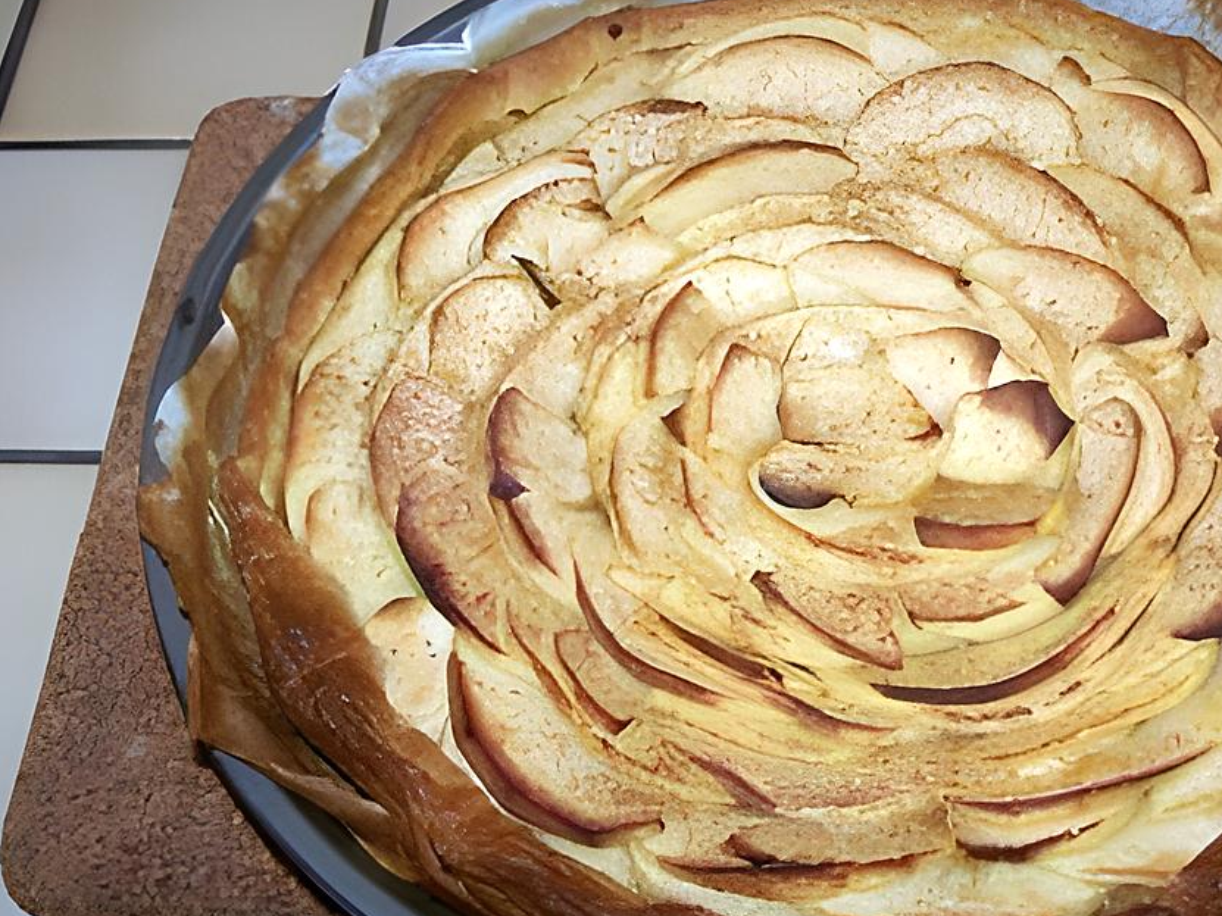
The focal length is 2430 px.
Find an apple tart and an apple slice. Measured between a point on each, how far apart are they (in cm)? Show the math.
Apple tart: pixel (831, 499), depth: about 50.8 cm
Apple slice: pixel (965, 906), depth: about 47.2 cm
Difference in the image plane: about 8.3 cm
Depth difference = 50.8 - 47.2 = 3.6 cm
Total distance = sqrt(difference in the image plane^2 + depth difference^2) = sqrt(8.3^2 + 3.6^2) = 9.0 cm
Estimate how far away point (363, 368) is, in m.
0.538
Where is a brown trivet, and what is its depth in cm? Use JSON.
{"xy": [181, 816], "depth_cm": 51.2}
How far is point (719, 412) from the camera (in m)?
0.519
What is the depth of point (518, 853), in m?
0.465
